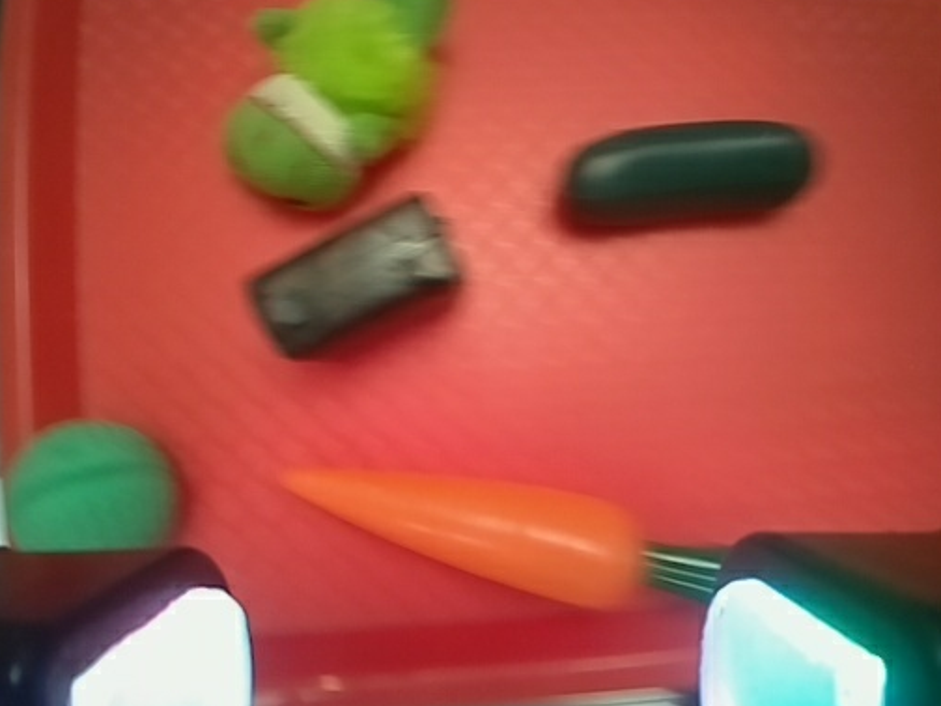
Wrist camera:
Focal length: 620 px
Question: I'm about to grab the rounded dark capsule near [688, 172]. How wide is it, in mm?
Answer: I'd put it at 27 mm.

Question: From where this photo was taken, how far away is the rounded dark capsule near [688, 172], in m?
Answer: Roughly 0.168 m from the viewpoint.

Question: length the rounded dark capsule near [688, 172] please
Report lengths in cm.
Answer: My estimate is 7.2 cm.

